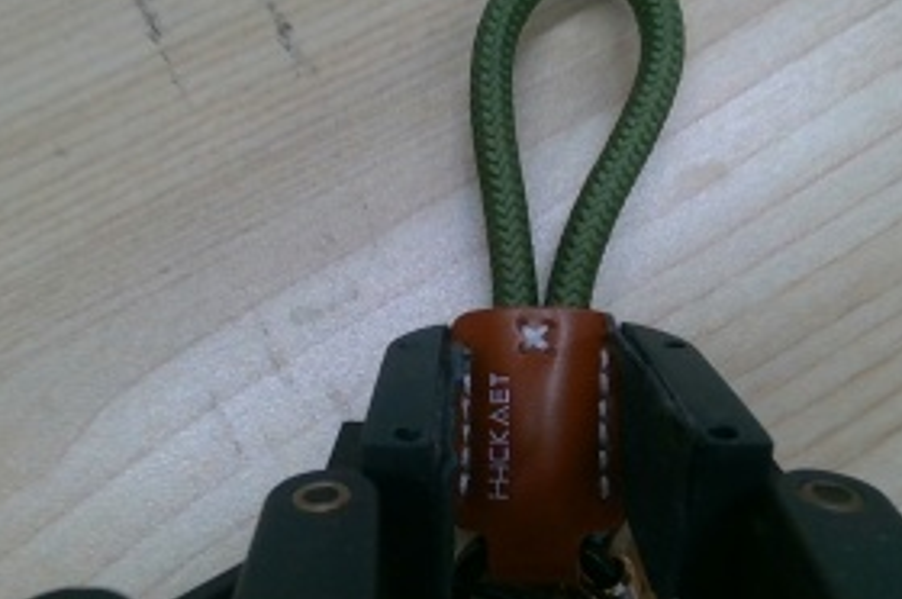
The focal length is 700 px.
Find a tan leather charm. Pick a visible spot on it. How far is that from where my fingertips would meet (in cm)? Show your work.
Where the fingertips would meet: at (523, 391), depth: about 11.4 cm
Tan leather charm: at (536, 481), depth: about 8.7 cm
Forward = object depth - fingertip depth = 8.7 - 11.4 = -2.7 cm
Right of the fingertips: about -0.1 cm
Down from the fingertips: about 1.0 cm
Straight-line distance = sqrt(forward^2 + right^2 + down^2) = sqrt((-2.7)^2 + (-0.1)^2 + 1.0^2) = 2.9 cm
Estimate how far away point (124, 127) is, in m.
0.122
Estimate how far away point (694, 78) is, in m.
0.124
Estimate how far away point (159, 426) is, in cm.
11.7
